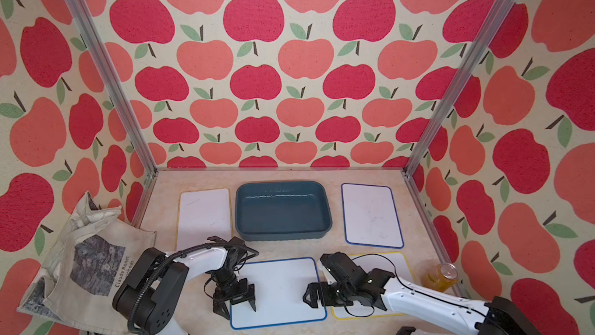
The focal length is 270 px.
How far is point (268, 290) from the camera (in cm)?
89.2
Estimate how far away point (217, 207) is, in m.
1.094
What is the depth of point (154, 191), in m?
1.160
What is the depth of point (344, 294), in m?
0.698
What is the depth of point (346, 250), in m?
0.975
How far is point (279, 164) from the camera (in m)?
1.260
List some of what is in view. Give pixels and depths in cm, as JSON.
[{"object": "beige printed tote bag", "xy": [96, 254], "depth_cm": 82.2}]
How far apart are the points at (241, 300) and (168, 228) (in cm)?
44.3
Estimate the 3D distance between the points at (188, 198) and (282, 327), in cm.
62.5
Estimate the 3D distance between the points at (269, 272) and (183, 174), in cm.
61.2
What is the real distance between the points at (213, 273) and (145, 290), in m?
0.302
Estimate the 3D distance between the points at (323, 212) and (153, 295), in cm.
73.2
